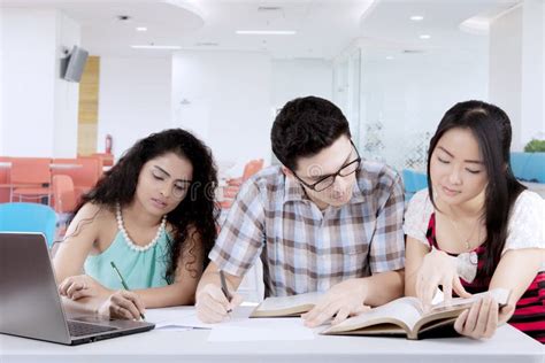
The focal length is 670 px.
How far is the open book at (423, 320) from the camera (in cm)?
133.0
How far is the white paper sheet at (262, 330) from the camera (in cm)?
143.8
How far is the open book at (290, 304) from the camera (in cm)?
165.3
